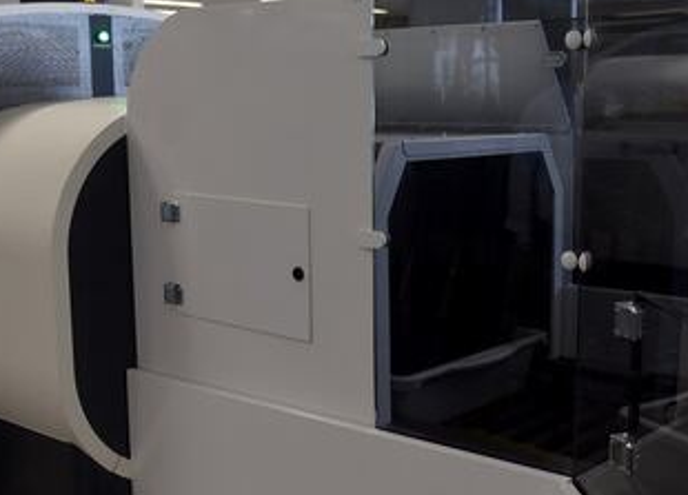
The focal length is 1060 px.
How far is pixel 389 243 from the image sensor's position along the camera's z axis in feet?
5.74

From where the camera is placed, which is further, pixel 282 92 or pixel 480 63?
pixel 480 63

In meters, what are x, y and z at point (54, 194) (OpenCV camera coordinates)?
(-0.53, -0.10, 1.95)

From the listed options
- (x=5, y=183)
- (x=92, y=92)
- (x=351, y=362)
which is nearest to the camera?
(x=351, y=362)

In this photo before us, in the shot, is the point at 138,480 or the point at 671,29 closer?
the point at 671,29

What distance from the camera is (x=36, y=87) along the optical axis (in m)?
2.45

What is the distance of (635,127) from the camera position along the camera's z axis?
4.72 ft

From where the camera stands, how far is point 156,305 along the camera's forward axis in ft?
6.67

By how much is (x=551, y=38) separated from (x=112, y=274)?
37.9 inches

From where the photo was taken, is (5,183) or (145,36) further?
(145,36)

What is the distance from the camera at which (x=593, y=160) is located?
1.47 metres

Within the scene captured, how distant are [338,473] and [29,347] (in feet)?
2.23

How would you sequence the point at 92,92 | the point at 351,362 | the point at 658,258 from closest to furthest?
the point at 658,258 < the point at 351,362 < the point at 92,92

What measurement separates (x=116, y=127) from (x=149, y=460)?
0.65 metres

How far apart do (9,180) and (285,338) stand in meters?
0.66

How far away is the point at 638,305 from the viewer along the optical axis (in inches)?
54.6

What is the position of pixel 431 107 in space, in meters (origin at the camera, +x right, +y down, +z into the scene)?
(0.19, -0.30, 2.25)

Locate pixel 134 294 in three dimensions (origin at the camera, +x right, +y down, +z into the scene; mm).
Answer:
(-407, 91, 2070)

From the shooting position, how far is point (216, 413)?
1.93 metres

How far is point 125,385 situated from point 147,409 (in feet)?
0.24

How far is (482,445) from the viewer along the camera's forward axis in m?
1.61

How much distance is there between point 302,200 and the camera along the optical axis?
1.75 m

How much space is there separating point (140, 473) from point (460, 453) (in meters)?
0.78
